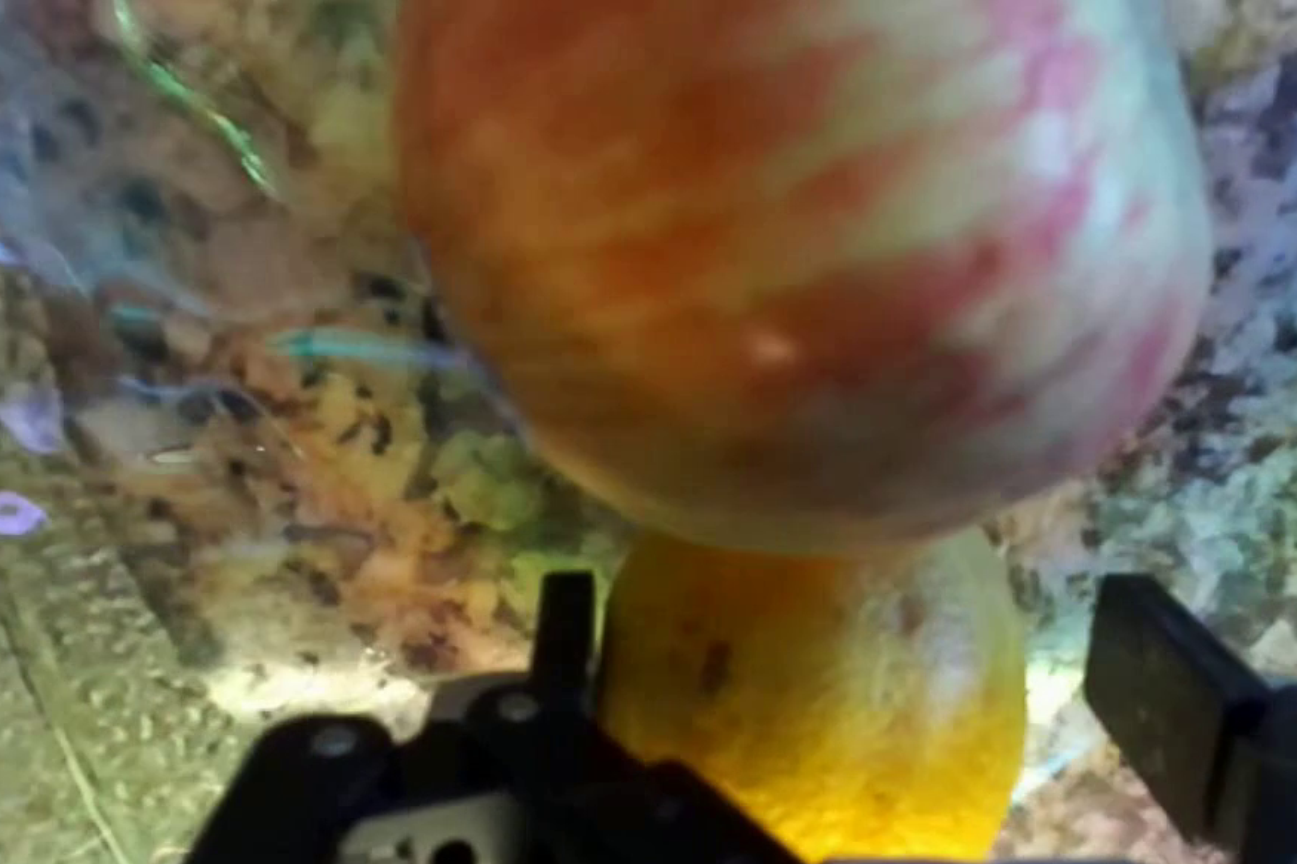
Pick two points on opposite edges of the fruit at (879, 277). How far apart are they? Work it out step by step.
Actual size ~ 6.4 cm
Endpoints: (433, 277), (1208, 277)
Size in pixels = 1208 - 433 = 775 px
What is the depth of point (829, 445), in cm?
8.4
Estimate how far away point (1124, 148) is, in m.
0.076
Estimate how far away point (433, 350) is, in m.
0.165
